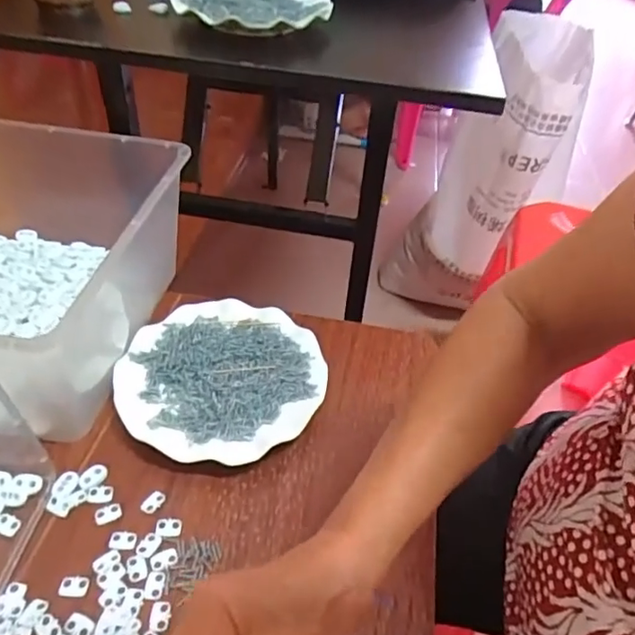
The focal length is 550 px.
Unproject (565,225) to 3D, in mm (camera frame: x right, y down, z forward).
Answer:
(425, -157, 944)

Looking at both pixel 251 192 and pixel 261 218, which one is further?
pixel 251 192

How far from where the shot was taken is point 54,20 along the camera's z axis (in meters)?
0.66

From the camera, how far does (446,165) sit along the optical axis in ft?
3.70

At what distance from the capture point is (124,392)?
0.49 m

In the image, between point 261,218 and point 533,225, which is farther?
point 533,225

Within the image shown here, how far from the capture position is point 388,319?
4.631 ft

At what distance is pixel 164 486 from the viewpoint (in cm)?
44.8

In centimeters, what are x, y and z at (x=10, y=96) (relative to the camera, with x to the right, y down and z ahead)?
(-34.7, -25.0, 63.6)

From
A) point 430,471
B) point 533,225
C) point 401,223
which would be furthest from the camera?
point 401,223

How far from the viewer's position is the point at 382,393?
21.02 inches

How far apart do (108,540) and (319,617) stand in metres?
0.23

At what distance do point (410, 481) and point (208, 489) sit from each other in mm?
215

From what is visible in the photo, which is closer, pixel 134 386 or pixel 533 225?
pixel 134 386

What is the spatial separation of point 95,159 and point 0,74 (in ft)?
0.47

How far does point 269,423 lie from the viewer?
48.2 cm

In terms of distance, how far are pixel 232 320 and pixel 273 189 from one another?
1.50 meters

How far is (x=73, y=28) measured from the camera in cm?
66.8

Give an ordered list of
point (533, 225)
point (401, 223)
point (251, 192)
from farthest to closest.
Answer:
point (401, 223) → point (251, 192) → point (533, 225)

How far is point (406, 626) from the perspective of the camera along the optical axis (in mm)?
380

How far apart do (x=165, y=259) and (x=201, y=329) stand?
0.12 metres

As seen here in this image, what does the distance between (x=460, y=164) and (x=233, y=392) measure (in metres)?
0.81

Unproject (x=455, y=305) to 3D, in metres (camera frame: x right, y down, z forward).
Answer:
(0.349, -0.029, 1.393)
